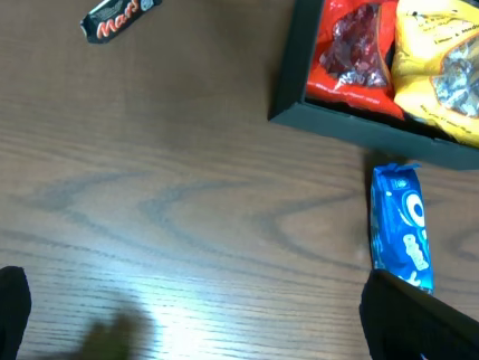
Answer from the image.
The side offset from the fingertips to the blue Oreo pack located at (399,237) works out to 186mm right.
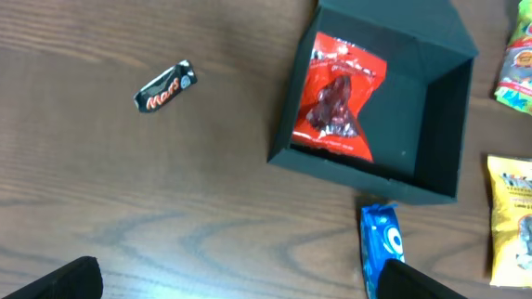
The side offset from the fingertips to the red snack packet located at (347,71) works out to 135mm right.
